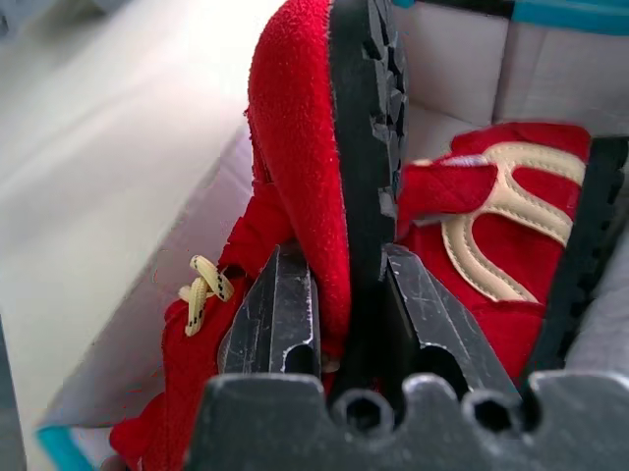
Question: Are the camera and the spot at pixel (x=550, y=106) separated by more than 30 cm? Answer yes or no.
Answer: no

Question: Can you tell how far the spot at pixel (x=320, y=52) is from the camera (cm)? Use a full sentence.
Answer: The depth at the spot at pixel (x=320, y=52) is 7.2 cm.

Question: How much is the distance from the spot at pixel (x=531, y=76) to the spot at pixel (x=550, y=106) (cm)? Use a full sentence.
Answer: Measured in 3D, the distance from the spot at pixel (x=531, y=76) to the spot at pixel (x=550, y=106) is 1.5 cm.

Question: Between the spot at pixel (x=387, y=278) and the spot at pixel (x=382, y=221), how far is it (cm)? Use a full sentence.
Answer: The actual distance between the spot at pixel (x=382, y=221) and the spot at pixel (x=387, y=278) is close to 1.1 cm.

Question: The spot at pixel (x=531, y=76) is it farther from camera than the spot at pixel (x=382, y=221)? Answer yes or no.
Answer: yes

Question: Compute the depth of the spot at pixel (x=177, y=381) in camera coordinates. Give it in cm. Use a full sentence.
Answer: The estimated depth of the spot at pixel (x=177, y=381) from the camera is 13.4 cm.

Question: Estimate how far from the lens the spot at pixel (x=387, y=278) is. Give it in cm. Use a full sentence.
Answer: The spot at pixel (x=387, y=278) is at a depth of 7.5 cm.

